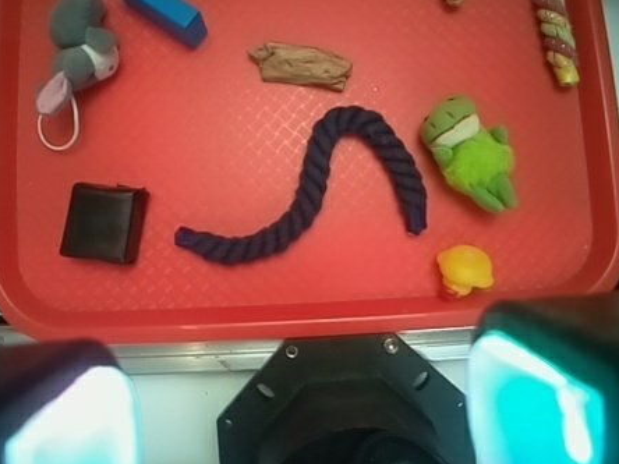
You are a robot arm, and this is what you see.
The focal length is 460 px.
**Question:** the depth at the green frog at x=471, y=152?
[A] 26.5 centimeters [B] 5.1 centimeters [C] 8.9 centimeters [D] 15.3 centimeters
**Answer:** [A]

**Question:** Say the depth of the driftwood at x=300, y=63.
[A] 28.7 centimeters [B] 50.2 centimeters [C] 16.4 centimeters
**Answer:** [A]

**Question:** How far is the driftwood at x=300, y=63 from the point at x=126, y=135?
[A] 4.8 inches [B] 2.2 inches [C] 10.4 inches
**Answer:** [A]

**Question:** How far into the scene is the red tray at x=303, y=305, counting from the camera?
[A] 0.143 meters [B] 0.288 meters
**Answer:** [B]

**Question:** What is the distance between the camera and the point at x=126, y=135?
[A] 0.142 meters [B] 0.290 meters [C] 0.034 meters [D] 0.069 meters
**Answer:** [B]

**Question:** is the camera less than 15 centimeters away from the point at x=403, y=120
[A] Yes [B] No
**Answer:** [B]

